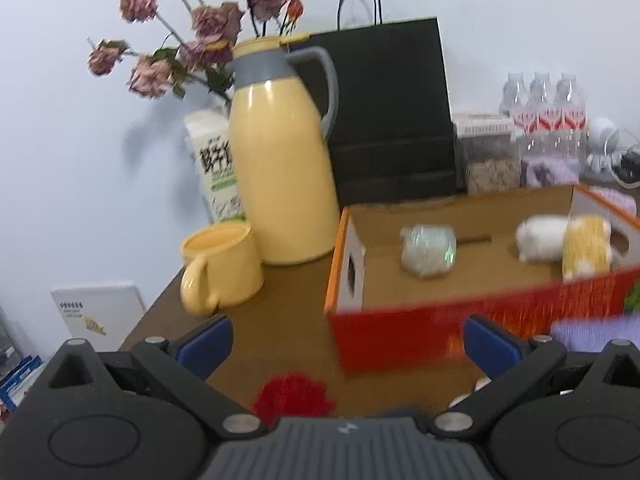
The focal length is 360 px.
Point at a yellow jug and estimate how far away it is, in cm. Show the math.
Pixel: (279, 132)
Endpoints: (231, 150), (327, 149)
Apparent span = sqrt((327 - 231)**2 + (150 - 149)**2) = 96 px
Physical span ~ 13.3 cm
Distance from the camera = focal length * physical span / apparent span = 360 * 13.3 / 96 = 49.9 cm
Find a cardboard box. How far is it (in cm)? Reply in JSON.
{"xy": [390, 319], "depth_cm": 26.4}
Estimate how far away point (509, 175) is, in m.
0.592
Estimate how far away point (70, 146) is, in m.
0.738
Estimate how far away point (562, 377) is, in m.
0.081
